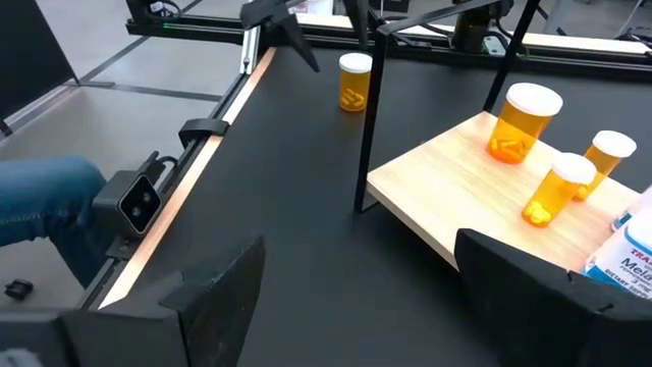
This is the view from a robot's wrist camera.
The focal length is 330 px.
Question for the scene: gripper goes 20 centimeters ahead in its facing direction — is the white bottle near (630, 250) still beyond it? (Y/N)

N

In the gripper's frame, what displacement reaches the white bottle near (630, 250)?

right by 17.6 centimeters, down by 5.3 centimeters, forward by 7.9 centimeters

